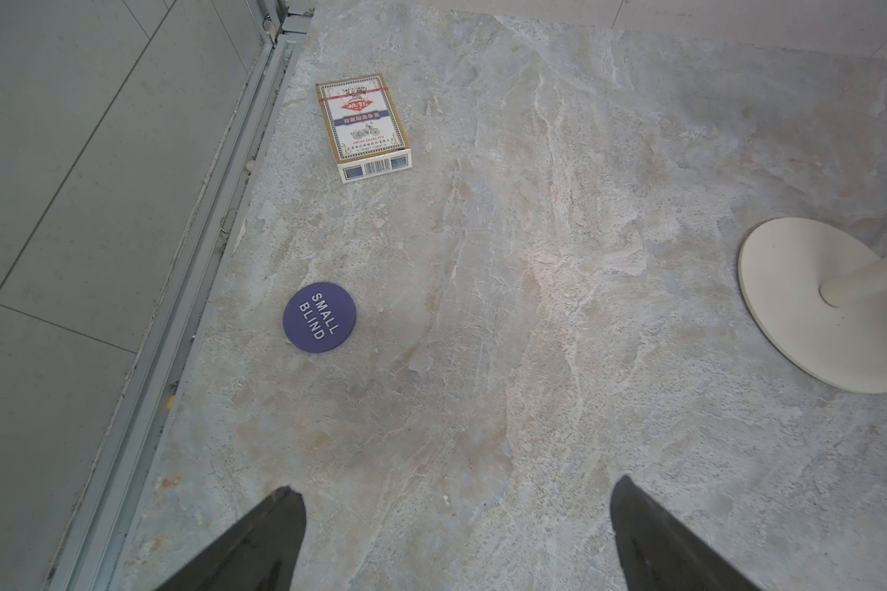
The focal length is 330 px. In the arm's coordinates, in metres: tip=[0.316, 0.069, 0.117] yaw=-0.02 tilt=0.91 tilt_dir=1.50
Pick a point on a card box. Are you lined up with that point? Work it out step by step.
Card box: pixel (363, 128)
Going straight down, the gripper lands at: (447, 485)
Offset right in the picture: about -0.072 m
Offset up in the picture: about 0.242 m
Picture right, in the arm's axes = (cos(yaw), sin(yaw)) = (cos(-0.02), sin(-0.02)) = (1.000, -0.020)
Picture up, in the arm's axes = (-sin(yaw), cos(yaw)) = (0.020, 1.000)
Move = offset right * picture right + offset up * picture up = -0.072 * (1.000, -0.020) + 0.242 * (0.020, 1.000) = (-0.067, 0.243) m
Goal = tip + move = (0.316, 0.069) + (-0.067, 0.243) = (0.249, 0.312) m
Length of the move = sqrt((-0.067)^2 + 0.243^2) = 0.252 m
Lined up (within 0.02 m)? 0.252 >= 0.02, so no
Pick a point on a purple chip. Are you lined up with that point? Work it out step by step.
Purple chip: pixel (319, 316)
Going straight down, the gripper lands at: (447, 485)
Offset right in the picture: about -0.087 m
Offset up in the picture: about 0.094 m
Picture right, in the arm's axes = (cos(yaw), sin(yaw)) = (cos(-0.02), sin(-0.02)) = (1.000, -0.020)
Picture up, in the arm's axes = (-sin(yaw), cos(yaw)) = (0.020, 1.000)
Move = offset right * picture right + offset up * picture up = -0.087 * (1.000, -0.020) + 0.094 * (0.020, 1.000) = (-0.085, 0.096) m
Goal = tip + move = (0.316, 0.069) + (-0.085, 0.096) = (0.231, 0.165) m
Length of the move = sqrt((-0.085)^2 + 0.096^2) = 0.128 m
Lined up (within 0.02 m)? 0.128 >= 0.02, so no
